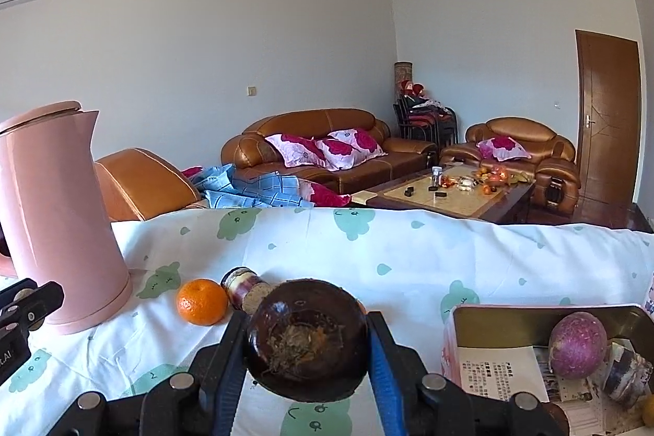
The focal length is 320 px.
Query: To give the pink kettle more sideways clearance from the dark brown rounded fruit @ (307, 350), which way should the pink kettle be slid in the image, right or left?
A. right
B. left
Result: B
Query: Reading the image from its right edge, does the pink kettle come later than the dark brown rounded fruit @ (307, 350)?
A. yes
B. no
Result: A
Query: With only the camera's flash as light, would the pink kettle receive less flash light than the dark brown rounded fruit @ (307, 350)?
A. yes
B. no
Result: A
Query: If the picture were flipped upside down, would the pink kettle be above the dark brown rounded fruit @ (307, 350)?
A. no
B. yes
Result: A
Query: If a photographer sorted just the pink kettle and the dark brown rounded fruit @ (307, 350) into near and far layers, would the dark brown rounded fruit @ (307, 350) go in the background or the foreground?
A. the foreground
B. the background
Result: A
